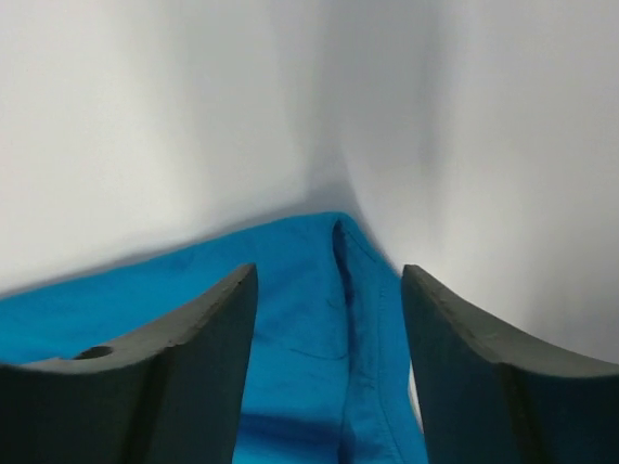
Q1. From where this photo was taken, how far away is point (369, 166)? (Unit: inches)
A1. Close to 7.5 in.

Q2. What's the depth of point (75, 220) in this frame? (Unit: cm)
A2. Depth: 24.5 cm.

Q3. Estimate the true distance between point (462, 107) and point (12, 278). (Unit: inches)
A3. Estimated: 11.2 in.

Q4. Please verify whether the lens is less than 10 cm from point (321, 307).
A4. nope

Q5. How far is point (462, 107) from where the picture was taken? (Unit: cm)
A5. Roughly 17.3 cm from the viewpoint.

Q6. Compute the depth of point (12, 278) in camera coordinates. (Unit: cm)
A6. Maybe 27.5 cm.

